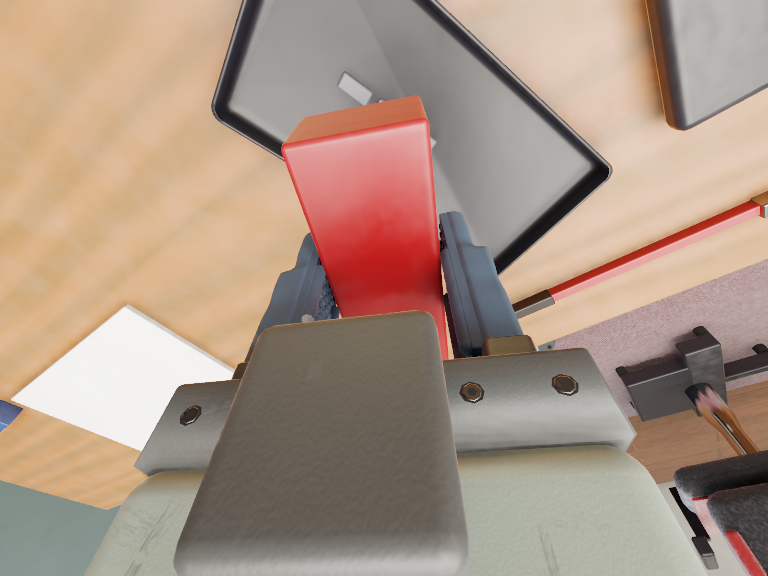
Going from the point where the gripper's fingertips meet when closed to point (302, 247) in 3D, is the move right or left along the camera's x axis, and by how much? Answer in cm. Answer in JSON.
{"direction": "left", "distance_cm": 3.6}

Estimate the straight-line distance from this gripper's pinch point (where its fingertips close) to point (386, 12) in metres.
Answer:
0.17

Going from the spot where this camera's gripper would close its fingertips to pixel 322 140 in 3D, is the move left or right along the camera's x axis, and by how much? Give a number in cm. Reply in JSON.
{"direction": "left", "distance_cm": 1.9}

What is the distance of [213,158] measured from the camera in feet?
0.93

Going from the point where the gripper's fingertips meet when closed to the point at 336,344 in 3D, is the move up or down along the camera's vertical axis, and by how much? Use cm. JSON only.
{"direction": "down", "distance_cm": 2.8}

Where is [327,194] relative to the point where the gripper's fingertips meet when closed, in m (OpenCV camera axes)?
(-0.020, -0.011, -0.048)

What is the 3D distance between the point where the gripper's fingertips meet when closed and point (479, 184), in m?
0.17

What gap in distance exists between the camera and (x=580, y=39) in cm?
22.9

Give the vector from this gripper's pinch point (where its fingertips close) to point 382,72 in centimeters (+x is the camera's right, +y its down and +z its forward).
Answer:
(-0.2, -13.5, 8.3)

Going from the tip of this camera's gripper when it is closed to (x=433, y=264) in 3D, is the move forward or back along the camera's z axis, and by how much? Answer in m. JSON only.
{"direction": "back", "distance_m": 0.031}

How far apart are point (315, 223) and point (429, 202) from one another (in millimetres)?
39

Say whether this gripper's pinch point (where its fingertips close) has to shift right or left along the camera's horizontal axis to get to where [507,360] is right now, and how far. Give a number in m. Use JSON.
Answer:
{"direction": "right", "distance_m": 0.025}

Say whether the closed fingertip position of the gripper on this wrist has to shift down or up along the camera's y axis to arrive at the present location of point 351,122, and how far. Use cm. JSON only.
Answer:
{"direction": "up", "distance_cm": 3.3}

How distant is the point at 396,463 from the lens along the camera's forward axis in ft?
0.12

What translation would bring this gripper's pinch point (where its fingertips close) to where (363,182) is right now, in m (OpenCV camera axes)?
(-0.008, -0.014, -0.051)

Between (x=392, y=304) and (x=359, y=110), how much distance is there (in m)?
0.07

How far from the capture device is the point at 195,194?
30.4 centimetres

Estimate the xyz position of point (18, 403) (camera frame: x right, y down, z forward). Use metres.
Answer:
(-0.585, 0.185, 0.536)

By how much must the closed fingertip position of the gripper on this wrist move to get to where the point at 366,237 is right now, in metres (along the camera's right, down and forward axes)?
(-0.007, 0.001, -0.038)
